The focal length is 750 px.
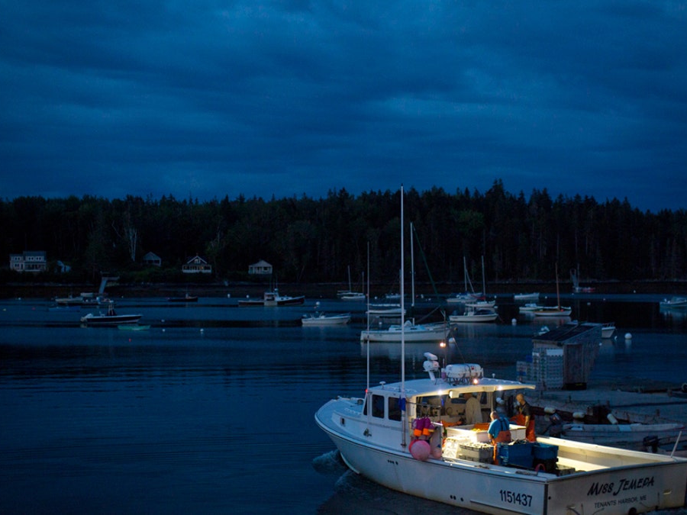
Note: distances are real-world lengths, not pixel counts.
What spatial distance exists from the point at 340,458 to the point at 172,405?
1254 cm

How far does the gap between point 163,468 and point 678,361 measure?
1445 inches

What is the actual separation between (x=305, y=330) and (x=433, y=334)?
53.3 ft

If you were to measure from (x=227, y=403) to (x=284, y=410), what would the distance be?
10.6ft

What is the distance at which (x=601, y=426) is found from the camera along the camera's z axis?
2128cm

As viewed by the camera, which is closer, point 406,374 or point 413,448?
point 413,448

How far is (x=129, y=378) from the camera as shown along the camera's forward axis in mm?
41975

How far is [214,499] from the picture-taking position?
18.8 meters

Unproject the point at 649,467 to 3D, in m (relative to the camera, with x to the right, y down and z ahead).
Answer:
(6.16, 4.23, 14.83)

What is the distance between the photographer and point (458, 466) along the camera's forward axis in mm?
15836

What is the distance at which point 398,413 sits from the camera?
1805 cm

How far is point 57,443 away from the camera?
2516 centimetres

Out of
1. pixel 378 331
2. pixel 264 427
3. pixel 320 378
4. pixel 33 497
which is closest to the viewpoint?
pixel 33 497

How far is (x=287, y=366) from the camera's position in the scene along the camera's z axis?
46.5 meters

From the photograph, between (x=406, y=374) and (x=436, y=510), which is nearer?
(x=436, y=510)

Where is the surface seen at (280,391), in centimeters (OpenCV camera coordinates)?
(-301, 645, 3599)

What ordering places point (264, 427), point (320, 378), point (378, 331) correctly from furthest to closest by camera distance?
point (378, 331) > point (320, 378) > point (264, 427)

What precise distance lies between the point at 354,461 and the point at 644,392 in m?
14.9

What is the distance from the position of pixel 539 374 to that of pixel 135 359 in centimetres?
3151

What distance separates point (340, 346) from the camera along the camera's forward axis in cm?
6052

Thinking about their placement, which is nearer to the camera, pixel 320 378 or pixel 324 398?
pixel 324 398

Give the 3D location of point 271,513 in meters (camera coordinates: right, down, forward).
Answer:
(-1.71, 6.09, 17.86)

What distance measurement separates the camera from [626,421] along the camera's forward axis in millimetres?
22931
